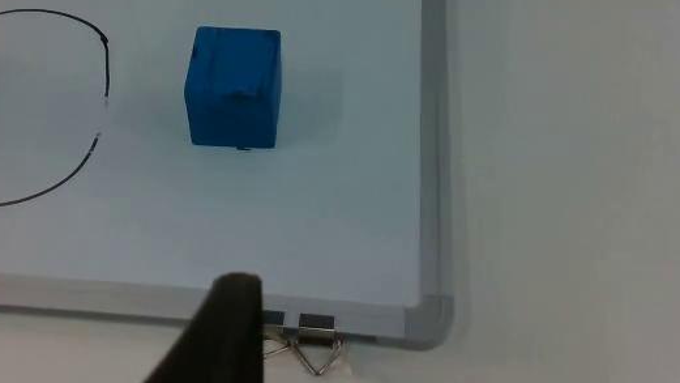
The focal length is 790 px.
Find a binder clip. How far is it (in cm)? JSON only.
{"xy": [319, 354], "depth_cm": 38.7}
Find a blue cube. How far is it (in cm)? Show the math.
Location: (234, 86)
Opposite edges: (229, 146), (236, 27)
Apparent span = sqrt((236 - 229)**2 + (146 - 27)**2) = 119 px
Real span ~ 6.8 cm
Depth = focal length * real span / apparent span = 790 * 6.8 / 119 = 45.1 cm
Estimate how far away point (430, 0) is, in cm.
53.6
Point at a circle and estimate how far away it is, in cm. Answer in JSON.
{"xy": [12, 13], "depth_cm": 53.9}
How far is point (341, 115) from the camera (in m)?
0.474
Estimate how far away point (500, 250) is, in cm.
42.0
